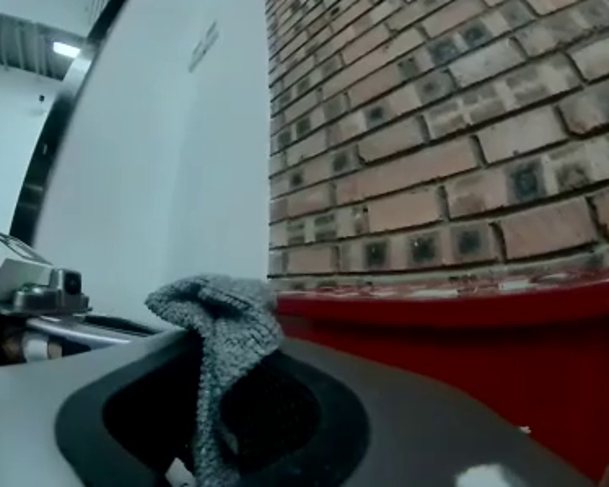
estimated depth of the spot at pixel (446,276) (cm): 33.5
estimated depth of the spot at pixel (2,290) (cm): 7.8
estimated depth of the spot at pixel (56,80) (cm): 176.0
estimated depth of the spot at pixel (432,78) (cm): 35.3
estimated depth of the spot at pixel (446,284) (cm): 32.1
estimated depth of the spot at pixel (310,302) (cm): 21.5
